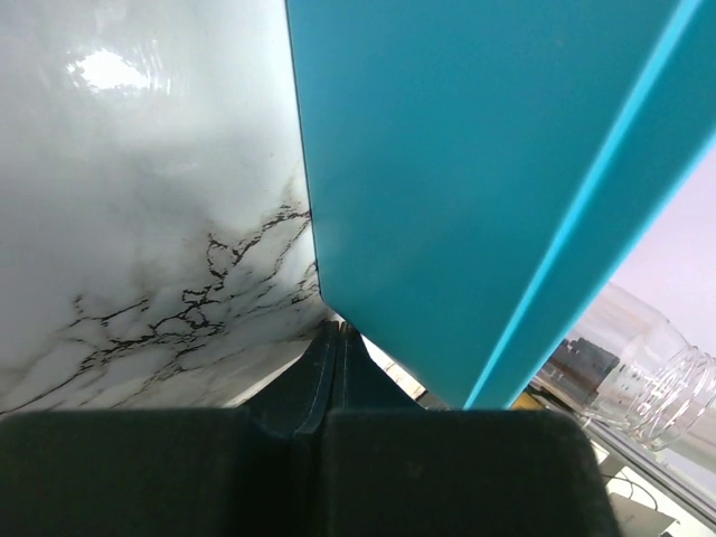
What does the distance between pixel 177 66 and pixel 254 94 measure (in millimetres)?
14

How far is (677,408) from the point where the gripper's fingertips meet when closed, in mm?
193

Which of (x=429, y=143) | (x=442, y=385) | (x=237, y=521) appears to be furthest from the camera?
(x=442, y=385)

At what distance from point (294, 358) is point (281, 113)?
8.7 centimetres

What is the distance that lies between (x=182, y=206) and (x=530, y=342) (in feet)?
0.22

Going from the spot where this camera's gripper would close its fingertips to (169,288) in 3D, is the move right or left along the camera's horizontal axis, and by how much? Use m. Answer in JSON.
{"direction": "left", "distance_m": 0.030}

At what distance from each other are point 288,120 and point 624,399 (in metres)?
0.24

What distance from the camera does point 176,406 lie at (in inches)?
4.40

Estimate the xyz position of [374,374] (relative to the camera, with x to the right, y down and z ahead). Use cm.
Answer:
(0.3, 2.2, 9.5)

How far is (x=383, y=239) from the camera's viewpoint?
0.09 metres

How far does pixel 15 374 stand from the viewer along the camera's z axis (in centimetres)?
6.9

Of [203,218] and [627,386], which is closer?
[203,218]

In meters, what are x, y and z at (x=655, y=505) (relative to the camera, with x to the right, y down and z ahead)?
(0.547, 0.430, 0.806)

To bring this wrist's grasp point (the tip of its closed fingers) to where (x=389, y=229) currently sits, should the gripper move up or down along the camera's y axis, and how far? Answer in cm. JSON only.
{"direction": "up", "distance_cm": 2.7}

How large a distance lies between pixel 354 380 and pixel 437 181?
45 millimetres

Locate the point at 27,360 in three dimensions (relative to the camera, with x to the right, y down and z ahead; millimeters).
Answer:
(-54, 14, 70)

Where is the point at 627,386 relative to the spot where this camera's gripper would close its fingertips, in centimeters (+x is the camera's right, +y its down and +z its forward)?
(15.1, 4.2, 8.6)

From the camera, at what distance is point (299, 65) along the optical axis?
0.07 meters

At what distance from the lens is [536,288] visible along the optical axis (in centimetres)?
6.9

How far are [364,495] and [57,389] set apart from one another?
0.239 feet

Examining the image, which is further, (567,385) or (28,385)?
(567,385)

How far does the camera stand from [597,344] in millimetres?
245

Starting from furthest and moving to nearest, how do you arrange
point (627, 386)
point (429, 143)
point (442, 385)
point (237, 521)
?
point (627, 386) → point (442, 385) → point (429, 143) → point (237, 521)

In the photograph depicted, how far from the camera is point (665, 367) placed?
229 mm

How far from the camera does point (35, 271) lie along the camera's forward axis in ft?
0.20

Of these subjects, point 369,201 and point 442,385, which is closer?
point 369,201

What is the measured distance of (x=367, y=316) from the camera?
116mm
